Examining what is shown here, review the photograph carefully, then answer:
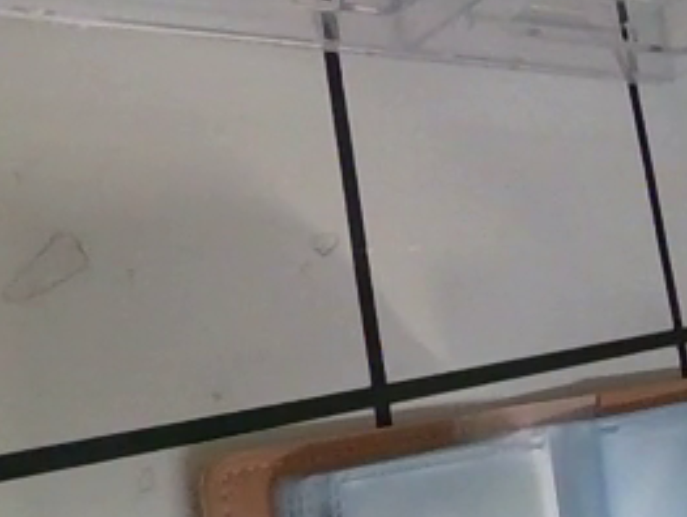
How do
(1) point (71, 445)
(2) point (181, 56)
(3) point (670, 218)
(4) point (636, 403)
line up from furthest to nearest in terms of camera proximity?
(3) point (670, 218)
(4) point (636, 403)
(2) point (181, 56)
(1) point (71, 445)

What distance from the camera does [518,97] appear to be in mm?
241

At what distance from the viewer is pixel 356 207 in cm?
20.5

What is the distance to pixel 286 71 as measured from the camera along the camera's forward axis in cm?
19.9

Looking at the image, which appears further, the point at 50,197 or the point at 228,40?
the point at 228,40

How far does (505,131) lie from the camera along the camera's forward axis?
236 mm

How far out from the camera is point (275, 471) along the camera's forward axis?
180 millimetres

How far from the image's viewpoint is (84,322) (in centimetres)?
16.6

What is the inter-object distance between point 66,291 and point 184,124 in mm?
38

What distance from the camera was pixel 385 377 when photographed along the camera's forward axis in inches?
8.04

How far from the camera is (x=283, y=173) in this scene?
19.5 centimetres

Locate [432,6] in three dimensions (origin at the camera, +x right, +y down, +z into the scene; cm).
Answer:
(1.9, -5.6, 22.6)

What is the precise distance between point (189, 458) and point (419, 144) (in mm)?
83

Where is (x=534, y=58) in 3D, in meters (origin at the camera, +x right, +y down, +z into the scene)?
(0.045, -0.048, 0.246)

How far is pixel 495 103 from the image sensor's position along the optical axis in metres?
0.235

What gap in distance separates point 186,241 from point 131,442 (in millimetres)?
35

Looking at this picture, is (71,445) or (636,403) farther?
(636,403)

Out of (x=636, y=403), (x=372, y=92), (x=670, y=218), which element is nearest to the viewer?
(x=372, y=92)

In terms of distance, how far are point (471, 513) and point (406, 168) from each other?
6.9 centimetres

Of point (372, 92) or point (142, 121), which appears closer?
point (142, 121)

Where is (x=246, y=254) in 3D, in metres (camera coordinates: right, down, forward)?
(-0.018, -0.001, 0.188)

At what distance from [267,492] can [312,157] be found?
6.3cm
